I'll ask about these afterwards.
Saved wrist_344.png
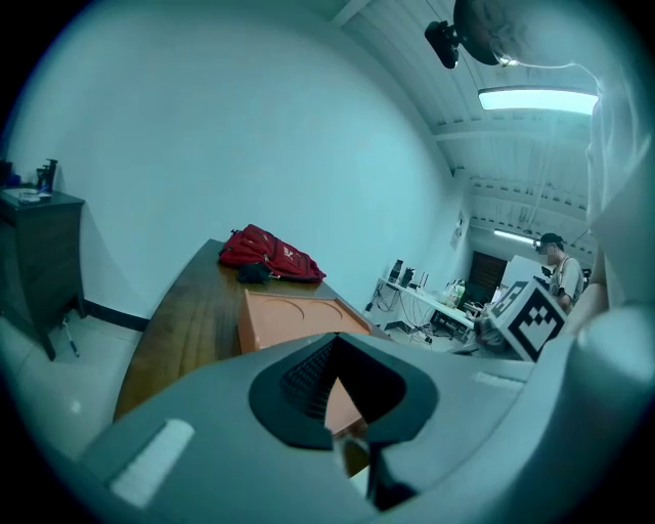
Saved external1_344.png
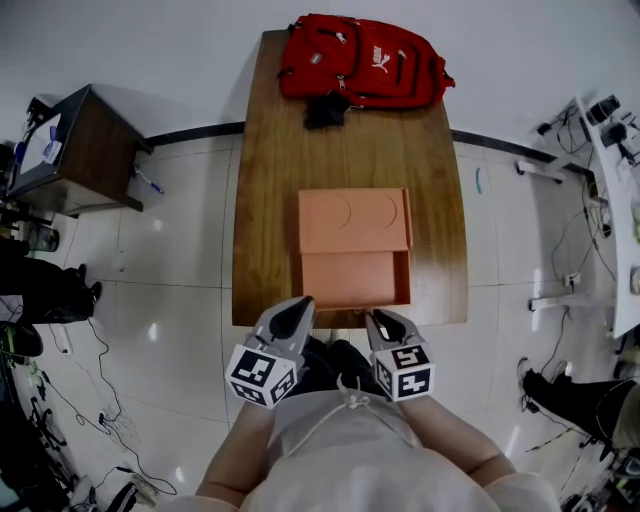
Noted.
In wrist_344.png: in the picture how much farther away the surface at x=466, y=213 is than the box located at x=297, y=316 199.4 cm
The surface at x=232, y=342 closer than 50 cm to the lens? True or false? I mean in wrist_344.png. true
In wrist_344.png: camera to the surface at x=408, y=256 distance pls 184.2 cm
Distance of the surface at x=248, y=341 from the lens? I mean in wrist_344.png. 19.5 cm
